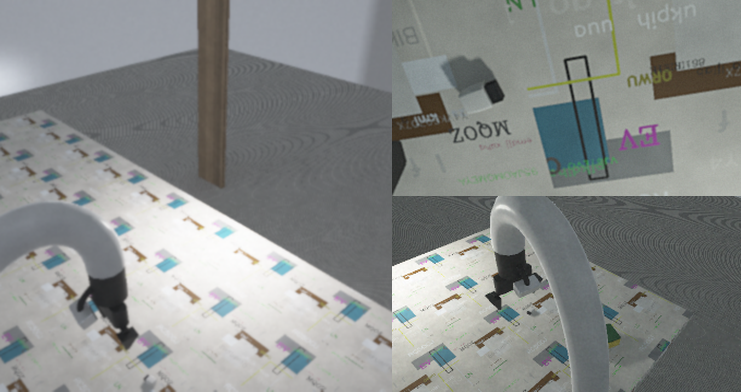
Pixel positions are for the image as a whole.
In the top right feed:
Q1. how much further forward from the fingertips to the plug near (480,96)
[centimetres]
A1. 10.5 cm.

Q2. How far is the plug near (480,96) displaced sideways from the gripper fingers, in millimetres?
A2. Left by 59 mm.

